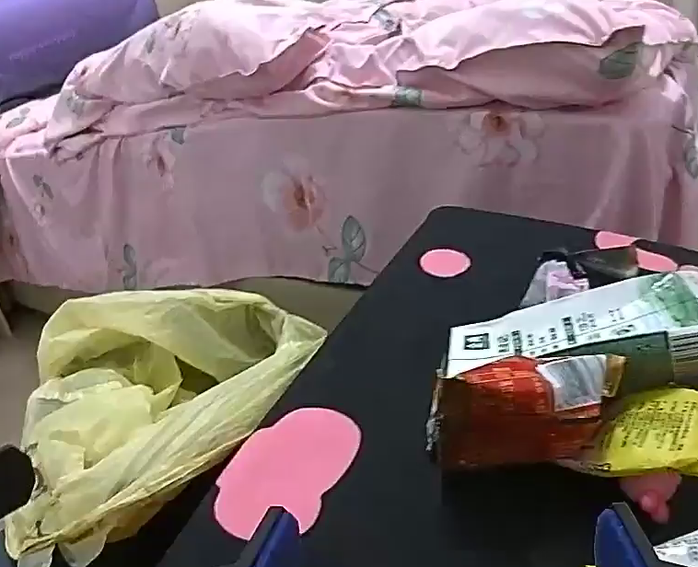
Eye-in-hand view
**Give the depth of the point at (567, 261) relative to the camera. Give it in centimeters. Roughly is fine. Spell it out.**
Forty-three centimetres

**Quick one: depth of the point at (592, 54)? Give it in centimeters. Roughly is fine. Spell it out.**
Fifty-one centimetres

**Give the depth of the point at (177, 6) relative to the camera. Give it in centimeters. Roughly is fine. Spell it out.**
Two hundred twenty-two centimetres

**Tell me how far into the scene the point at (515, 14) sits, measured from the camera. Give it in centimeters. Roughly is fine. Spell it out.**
Fifty-eight centimetres

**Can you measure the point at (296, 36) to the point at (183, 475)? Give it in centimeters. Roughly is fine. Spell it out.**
Sixty-three centimetres

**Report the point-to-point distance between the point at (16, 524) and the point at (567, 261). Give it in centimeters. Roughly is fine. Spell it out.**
Forty-four centimetres

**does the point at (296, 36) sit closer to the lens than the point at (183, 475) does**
No

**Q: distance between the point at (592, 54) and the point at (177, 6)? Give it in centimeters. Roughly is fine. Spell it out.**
Two hundred twenty-two centimetres

